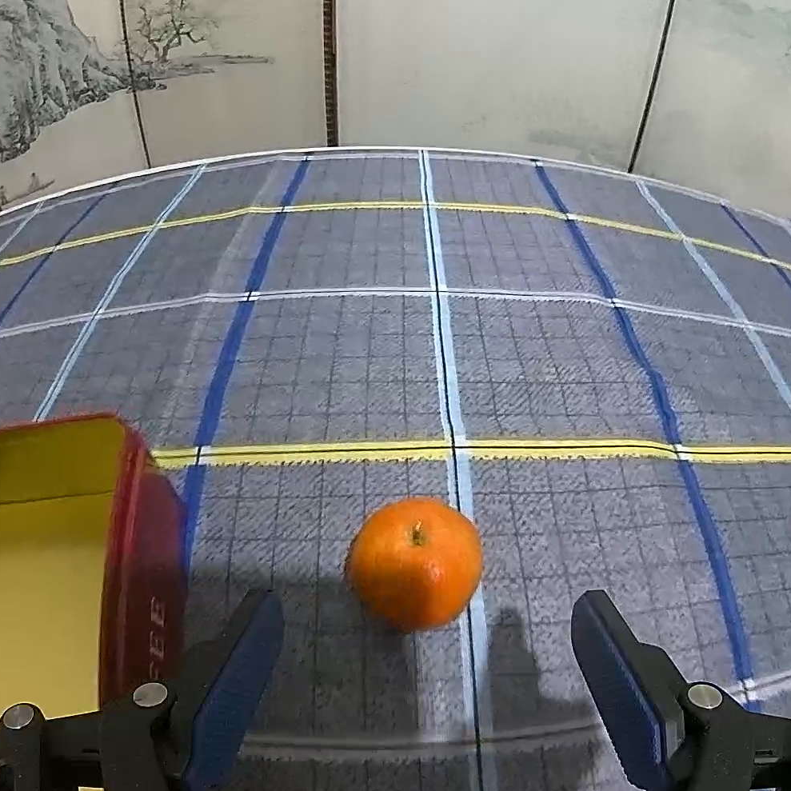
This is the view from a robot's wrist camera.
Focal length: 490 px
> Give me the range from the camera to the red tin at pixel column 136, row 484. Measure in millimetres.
130
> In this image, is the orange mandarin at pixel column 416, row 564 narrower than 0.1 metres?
yes
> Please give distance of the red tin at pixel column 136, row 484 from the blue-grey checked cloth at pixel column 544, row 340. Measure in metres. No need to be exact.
0.20
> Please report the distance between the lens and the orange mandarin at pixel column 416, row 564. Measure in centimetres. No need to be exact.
14
